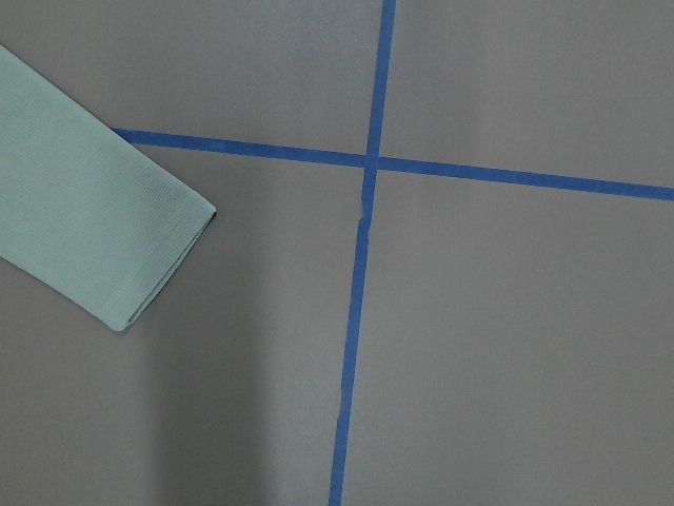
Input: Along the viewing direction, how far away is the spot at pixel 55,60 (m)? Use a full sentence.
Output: The spot at pixel 55,60 appears at a camera distance of 0.374 m.
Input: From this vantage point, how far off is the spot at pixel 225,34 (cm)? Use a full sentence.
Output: The spot at pixel 225,34 lies at roughly 37.6 cm from the camera.
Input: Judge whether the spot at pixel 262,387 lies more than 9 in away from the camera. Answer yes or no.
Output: Yes
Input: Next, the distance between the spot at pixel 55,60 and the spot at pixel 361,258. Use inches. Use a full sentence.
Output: The spot at pixel 55,60 and the spot at pixel 361,258 are 11.1 in apart.
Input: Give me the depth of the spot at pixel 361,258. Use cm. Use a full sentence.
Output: The spot at pixel 361,258 lies at roughly 38.5 cm from the camera.
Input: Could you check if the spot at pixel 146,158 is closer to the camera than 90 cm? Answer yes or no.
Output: Yes
